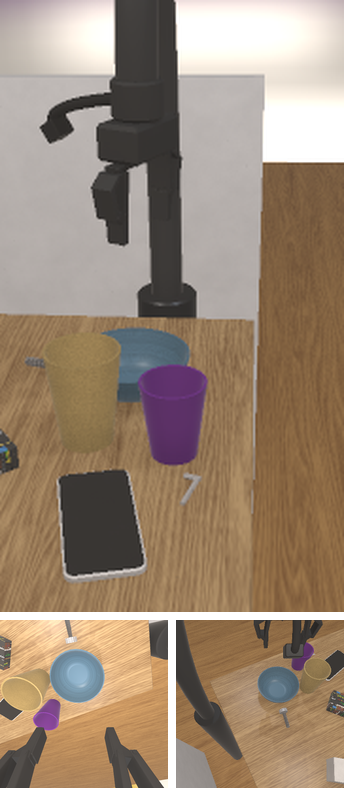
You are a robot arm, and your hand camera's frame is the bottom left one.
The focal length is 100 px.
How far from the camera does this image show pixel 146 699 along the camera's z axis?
4.832 ft

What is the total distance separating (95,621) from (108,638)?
0.164ft

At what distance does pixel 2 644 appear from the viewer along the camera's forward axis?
0.776 feet

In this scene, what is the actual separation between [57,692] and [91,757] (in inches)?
98.47

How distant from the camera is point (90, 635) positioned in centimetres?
25.0

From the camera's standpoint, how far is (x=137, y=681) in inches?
12.52

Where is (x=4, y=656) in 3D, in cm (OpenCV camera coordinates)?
(-20.3, -11.9, 25.1)

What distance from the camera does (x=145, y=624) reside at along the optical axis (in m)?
0.24

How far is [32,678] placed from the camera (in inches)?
8.43

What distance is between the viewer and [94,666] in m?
0.27

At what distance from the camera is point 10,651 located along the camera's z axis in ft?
0.87

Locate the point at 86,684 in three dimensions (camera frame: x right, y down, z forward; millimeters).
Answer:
(7, -61, 317)

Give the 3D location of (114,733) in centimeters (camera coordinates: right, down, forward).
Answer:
(3.8, 3.7, 12.2)

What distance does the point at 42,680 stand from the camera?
246 mm

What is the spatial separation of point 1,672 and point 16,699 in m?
0.13
